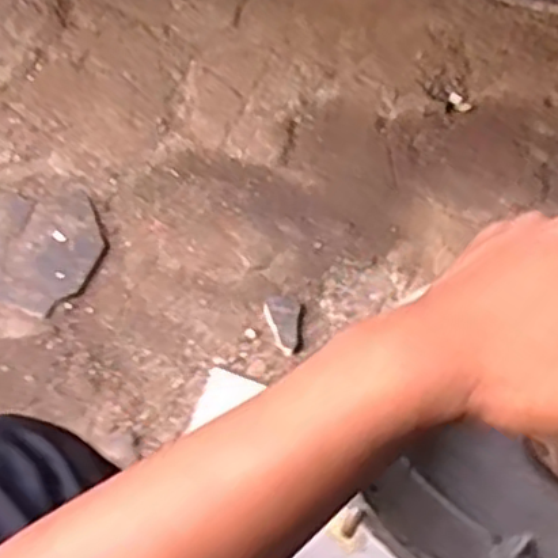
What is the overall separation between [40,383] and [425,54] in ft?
1.831

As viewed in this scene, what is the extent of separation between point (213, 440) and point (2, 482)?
0.121 meters

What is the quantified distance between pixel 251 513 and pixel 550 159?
0.681m

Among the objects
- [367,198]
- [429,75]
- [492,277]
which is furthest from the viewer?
[429,75]

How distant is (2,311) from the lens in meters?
0.753

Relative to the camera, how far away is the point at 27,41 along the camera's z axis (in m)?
0.956

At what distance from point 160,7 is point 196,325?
1.380 ft

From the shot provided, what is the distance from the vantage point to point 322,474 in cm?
33.0

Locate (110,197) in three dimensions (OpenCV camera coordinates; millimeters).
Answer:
(-170, -82, 851)

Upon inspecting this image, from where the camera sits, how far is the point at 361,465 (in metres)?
0.333

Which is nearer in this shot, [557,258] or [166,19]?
[557,258]

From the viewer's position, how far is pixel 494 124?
930 millimetres

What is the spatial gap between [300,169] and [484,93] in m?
0.229

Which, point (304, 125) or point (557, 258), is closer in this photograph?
point (557, 258)

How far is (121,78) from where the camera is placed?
936 millimetres

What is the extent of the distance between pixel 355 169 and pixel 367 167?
12mm

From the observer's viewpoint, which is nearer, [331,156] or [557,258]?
[557,258]

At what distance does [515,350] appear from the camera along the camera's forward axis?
330 mm

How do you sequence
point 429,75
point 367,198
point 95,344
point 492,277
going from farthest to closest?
1. point 429,75
2. point 367,198
3. point 95,344
4. point 492,277

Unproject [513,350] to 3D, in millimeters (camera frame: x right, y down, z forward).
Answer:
(86, 27, 330)

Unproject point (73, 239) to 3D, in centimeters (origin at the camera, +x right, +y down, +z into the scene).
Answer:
(-19.6, -3.8, 80.5)

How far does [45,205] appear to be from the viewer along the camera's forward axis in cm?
82.9

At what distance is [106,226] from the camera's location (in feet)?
2.697
